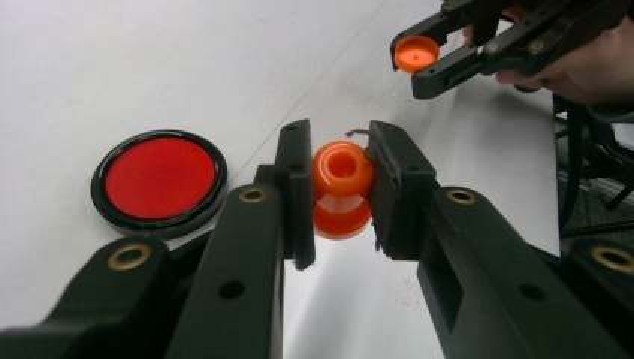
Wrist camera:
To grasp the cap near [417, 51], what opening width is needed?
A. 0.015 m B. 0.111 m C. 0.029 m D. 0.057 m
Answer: C. 0.029 m
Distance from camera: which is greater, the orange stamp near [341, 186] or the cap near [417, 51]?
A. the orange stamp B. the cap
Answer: B. the cap
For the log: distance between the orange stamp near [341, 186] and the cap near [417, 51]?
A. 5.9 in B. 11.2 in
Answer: A. 5.9 in
